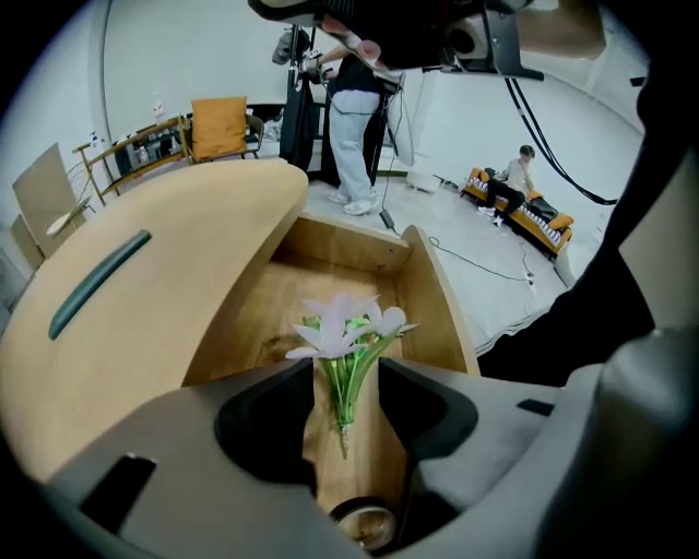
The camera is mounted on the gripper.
[request] Figure out the depth difference between the point at (504, 268) and the closer open wooden drawer at (437, 296)
Report lengths in m. Use a full sentence.
[reply] Compared with the open wooden drawer at (437, 296), the point at (504, 268) is farther from the lens by 0.871 meters.
